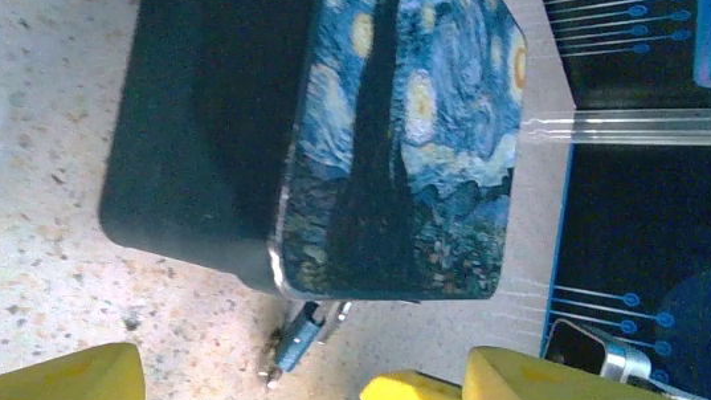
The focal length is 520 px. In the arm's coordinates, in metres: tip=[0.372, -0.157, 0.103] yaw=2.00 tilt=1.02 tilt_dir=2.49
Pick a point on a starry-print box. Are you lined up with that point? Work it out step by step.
Starry-print box: at (314, 143)
Spot straight below the gripper: (43, 289)
Gap right in the picture ≈ 0.025 m
Gap up in the picture ≈ 0.041 m
Picture right, in the arm's axes = (cos(yaw), sin(yaw)) = (cos(2.00), sin(2.00)) = (-0.416, 0.909)
Picture up, in the arm's axes = (-sin(yaw), cos(yaw)) = (-0.909, -0.416)
Move = gap right × picture right + gap up × picture up = 0.025 × (-0.416, 0.909) + 0.041 × (-0.909, -0.416) = (-0.048, 0.006) m
Goal = tip + move = (0.372, -0.157) + (-0.048, 0.006) = (0.324, -0.151) m
Distance to move = √((-0.048)² + 0.006²) = 0.048 m
Lined up (within 0.02 m)? 0.048 ≥ 0.02, so no
